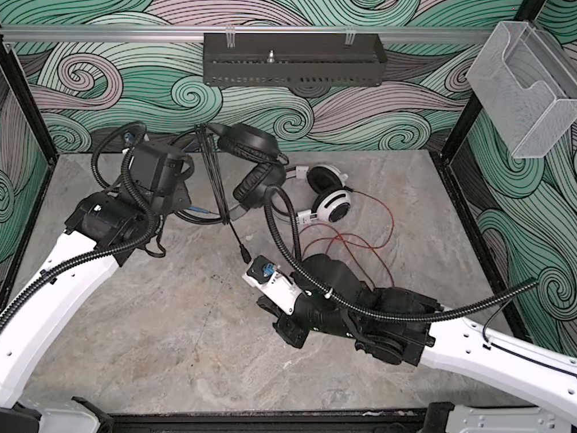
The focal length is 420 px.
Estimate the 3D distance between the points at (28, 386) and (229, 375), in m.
0.398
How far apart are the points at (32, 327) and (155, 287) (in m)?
0.555
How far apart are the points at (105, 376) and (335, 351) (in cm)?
47.4
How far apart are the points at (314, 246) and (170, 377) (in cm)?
45.5
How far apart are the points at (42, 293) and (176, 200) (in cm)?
26.7
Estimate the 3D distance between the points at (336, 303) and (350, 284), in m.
0.039
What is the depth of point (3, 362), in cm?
40.2
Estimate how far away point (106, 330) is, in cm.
90.1
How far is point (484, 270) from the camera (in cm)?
100.5
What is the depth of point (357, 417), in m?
0.816
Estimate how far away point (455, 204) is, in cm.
116.3
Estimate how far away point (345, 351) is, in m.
0.874
